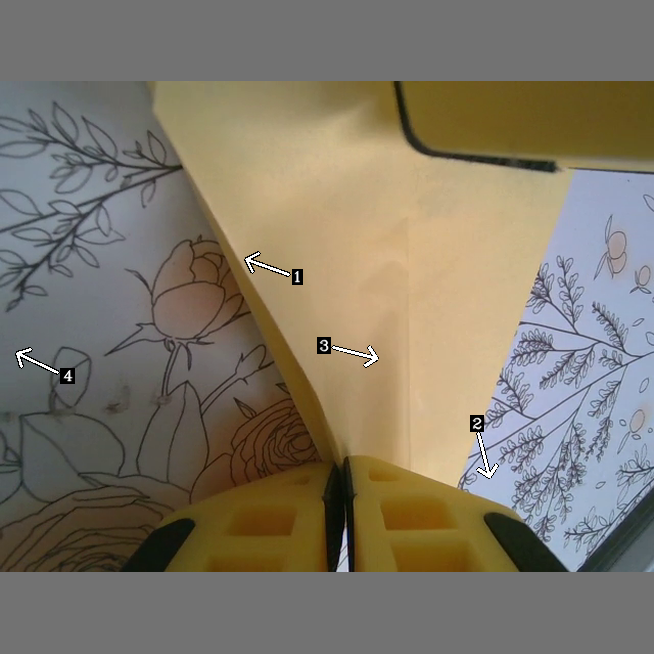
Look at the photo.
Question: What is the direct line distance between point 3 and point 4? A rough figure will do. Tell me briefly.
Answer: I'd say 67 mm.

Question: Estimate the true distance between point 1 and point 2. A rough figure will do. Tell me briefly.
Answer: Roughly 94 mm in a straight line.

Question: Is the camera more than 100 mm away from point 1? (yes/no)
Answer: no

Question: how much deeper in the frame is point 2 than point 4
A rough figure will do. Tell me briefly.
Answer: Just about 54 mm.

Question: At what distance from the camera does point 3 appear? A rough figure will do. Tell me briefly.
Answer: Roughly 91 mm.

